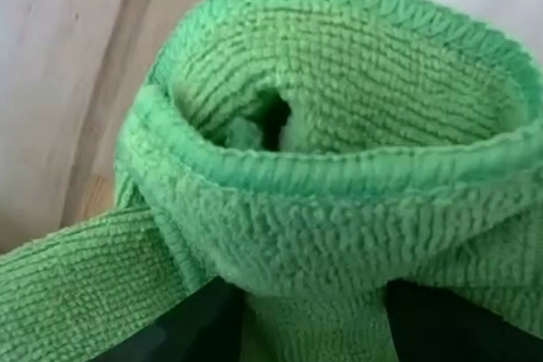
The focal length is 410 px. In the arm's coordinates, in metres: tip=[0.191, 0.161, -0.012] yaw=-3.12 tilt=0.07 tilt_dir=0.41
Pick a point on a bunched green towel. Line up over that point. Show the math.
Bunched green towel: at (352, 223)
Where the gripper would land: (317, 285)
Gap right in the image ≈ 0.005 m
Gap up in the image ≈ 0.029 m
Image right, in the arm's axes = (cos(yaw), sin(yaw)) = (cos(-3.12), sin(-3.12)) = (-1.000, -0.022)
Image up, in the arm's axes = (-sin(yaw), cos(yaw)) = (0.022, -1.000)
Move = gap right × image right + gap up × image up = 0.005 × (-1.000, -0.022) + 0.029 × (0.022, -1.000) = (-0.004, -0.029) m
Goal = tip + move = (0.191, 0.161) + (-0.004, -0.029) = (0.187, 0.132) m
Length of the move = √((-0.004)² + (-0.029)²) = 0.029 m
Already lined up (within 0.02 m)? 0.029 ≥ 0.02, so no
